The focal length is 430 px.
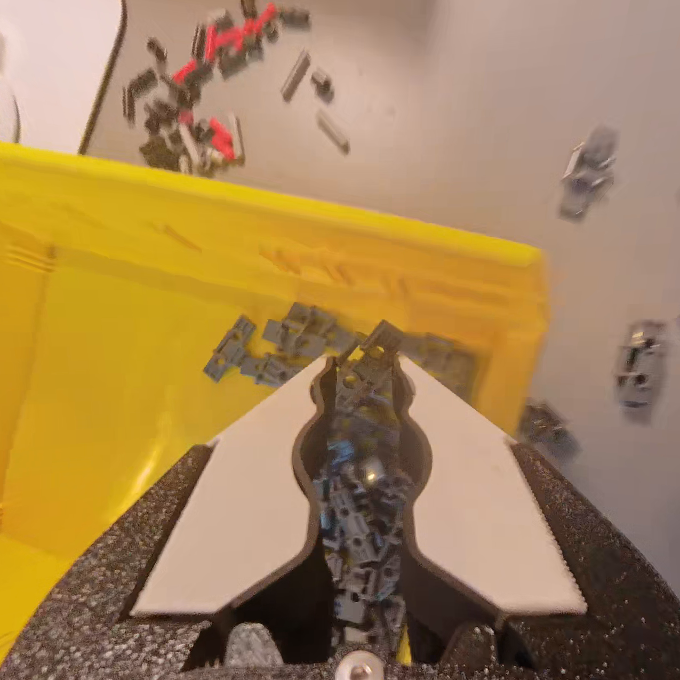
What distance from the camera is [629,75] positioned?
207 millimetres

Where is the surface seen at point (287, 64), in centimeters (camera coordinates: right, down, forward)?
(-2.5, -14.1, 25.8)

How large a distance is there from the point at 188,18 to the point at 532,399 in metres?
0.281

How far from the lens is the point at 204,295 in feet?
0.827

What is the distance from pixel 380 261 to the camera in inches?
5.68

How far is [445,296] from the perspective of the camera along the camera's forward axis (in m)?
0.156

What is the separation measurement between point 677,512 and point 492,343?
0.115m

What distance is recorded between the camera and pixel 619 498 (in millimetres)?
182

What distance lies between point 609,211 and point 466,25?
11.5 cm

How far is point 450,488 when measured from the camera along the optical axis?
79 millimetres

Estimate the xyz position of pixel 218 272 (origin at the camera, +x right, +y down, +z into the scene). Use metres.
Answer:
(-0.059, -0.030, 0.230)

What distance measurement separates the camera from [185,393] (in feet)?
0.814

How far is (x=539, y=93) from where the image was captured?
218 millimetres

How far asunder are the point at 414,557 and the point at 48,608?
56 millimetres

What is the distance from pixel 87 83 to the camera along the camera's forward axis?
28.9cm

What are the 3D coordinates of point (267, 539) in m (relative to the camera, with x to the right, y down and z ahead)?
(-0.012, 0.035, 0.070)

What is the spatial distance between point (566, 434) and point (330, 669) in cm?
18.2
